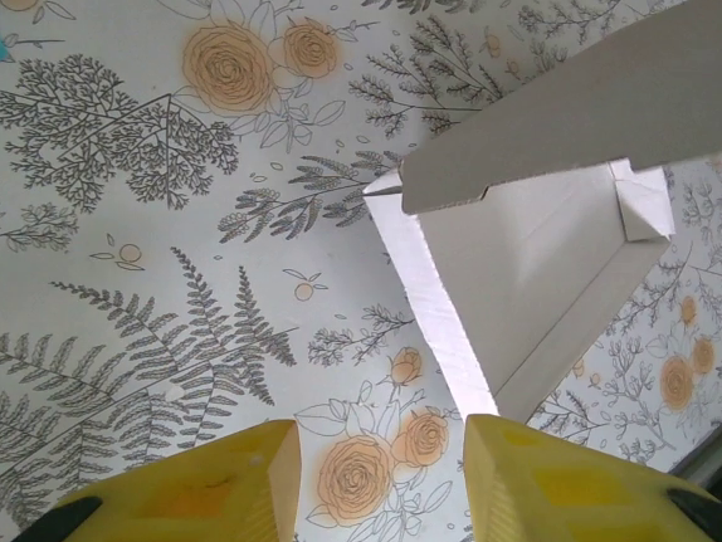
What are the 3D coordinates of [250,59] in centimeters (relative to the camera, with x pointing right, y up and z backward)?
(-5.0, 9.5, -22.0)

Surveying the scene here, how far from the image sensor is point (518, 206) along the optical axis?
26.7 cm

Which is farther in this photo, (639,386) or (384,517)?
(639,386)

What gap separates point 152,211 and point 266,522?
15.6 centimetres

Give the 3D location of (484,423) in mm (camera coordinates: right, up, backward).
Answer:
(22, -27, -85)

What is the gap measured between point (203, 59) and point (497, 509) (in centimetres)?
20.7

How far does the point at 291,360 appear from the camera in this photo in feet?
0.722

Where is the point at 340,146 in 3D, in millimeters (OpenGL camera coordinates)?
(-10, 60, -237)

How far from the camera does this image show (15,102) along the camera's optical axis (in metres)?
0.179

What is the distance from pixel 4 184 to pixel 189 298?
0.248 feet

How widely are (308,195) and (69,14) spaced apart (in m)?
0.116

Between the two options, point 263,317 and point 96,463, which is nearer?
point 96,463

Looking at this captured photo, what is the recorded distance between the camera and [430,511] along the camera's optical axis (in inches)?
9.77

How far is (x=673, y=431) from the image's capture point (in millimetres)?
345

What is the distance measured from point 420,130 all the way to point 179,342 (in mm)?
160

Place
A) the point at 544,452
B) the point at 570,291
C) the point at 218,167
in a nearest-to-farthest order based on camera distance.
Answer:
the point at 544,452
the point at 218,167
the point at 570,291

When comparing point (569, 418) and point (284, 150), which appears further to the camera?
point (569, 418)

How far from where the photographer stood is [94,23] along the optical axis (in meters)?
0.192

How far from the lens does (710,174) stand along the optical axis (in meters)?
0.388

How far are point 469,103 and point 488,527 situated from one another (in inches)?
9.63

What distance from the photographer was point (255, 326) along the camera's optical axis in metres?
0.214

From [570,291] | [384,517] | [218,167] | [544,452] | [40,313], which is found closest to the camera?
[544,452]

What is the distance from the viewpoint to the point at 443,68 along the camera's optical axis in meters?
0.269
